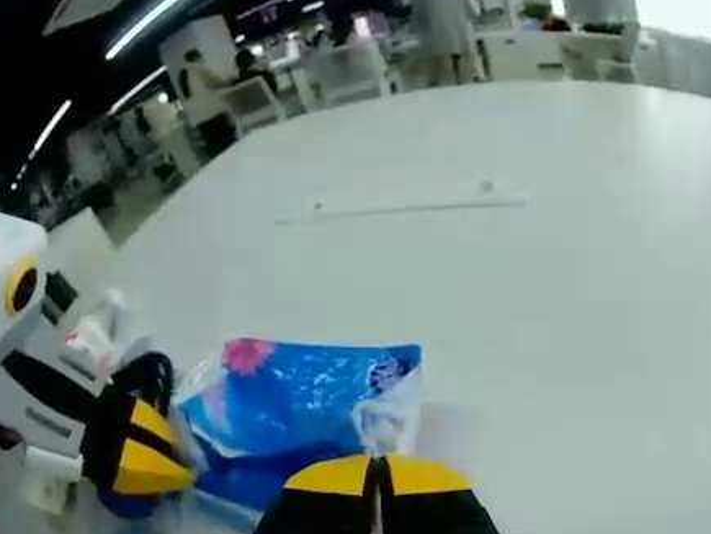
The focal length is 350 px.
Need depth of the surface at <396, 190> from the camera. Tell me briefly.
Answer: Close to 0.39 metres.
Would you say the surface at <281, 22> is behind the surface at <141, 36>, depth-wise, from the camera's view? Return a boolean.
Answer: false
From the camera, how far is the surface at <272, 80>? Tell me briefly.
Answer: That's 2.48 metres.
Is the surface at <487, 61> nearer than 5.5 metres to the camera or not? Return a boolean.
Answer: true
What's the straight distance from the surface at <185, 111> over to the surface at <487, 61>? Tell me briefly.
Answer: My estimate is 2.67 metres.
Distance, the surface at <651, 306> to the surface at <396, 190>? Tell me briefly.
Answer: Roughly 0.29 metres in a straight line.
